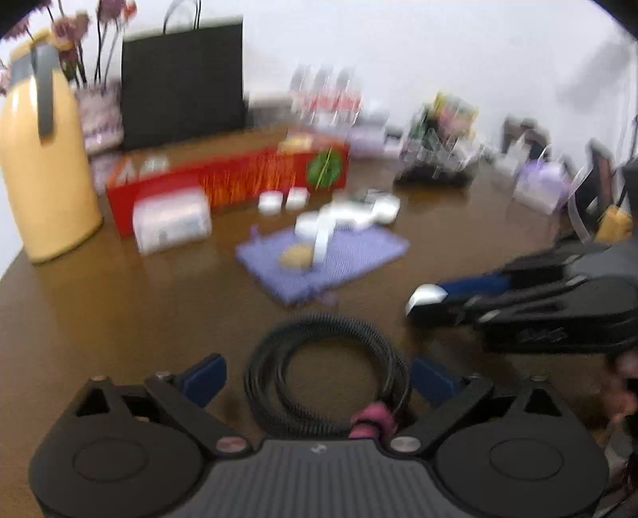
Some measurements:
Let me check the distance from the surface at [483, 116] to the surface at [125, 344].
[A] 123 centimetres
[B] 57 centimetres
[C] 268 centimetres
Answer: [A] 123 centimetres
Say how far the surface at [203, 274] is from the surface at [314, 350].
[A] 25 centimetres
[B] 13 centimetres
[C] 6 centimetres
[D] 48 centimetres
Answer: [B] 13 centimetres
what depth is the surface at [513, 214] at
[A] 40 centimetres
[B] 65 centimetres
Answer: [A] 40 centimetres
